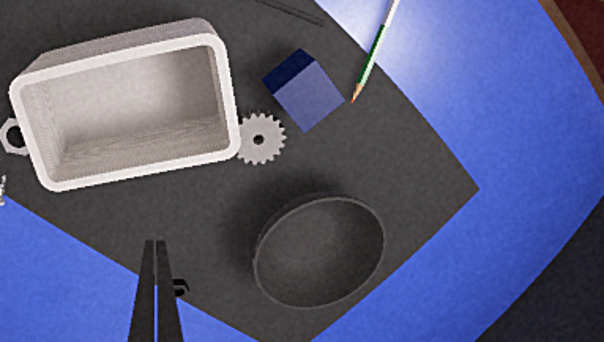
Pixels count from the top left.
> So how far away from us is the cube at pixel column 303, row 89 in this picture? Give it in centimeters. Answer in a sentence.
Along the camera's viewing axis, the cube at pixel column 303, row 89 is 34.6 centimeters out.
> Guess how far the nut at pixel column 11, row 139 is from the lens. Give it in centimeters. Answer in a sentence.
The z-distance from the camera to the nut at pixel column 11, row 139 is 32.6 centimeters.
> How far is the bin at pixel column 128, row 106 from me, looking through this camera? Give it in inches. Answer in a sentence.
The bin at pixel column 128, row 106 lies at roughly 13.8 inches from the camera.
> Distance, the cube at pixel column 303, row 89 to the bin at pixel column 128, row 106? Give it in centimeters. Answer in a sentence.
The estimated distance from the bin at pixel column 128, row 106 to the cube at pixel column 303, row 89 is 14.3 centimeters.
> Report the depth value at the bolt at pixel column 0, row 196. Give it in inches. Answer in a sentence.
The bolt at pixel column 0, row 196 is at a depth of 13.7 inches.
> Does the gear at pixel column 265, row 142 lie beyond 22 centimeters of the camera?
yes
